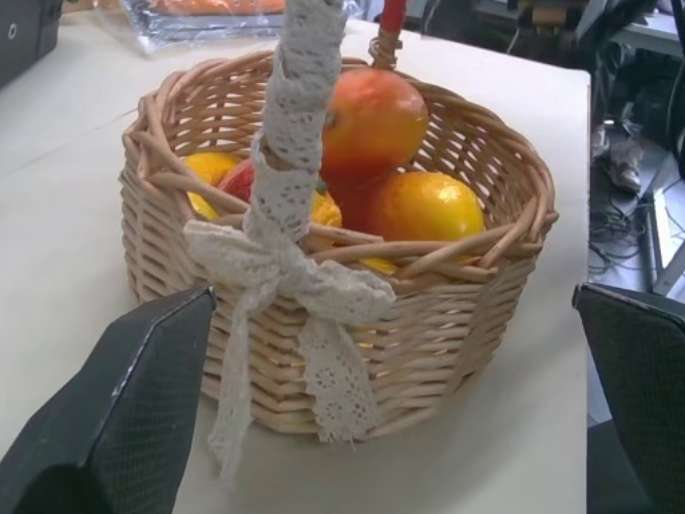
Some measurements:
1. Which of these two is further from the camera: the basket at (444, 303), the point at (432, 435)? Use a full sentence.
Measured from the camera, the farther of the basket at (444, 303) and the point at (432, 435) is the point at (432, 435).
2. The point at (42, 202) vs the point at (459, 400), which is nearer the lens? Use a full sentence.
Of the point at (42, 202) and the point at (459, 400), the one in front from the camera's view is the point at (459, 400).
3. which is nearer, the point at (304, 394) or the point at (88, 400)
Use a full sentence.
Of the point at (304, 394) and the point at (88, 400), the lower depth value goes to the point at (88, 400).
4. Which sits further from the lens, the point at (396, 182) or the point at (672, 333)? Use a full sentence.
Of the two, the point at (672, 333) and the point at (396, 182), the farther is the point at (396, 182).
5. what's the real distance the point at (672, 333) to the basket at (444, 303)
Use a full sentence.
As the crow flies, the point at (672, 333) to the basket at (444, 303) is 10.5 cm.
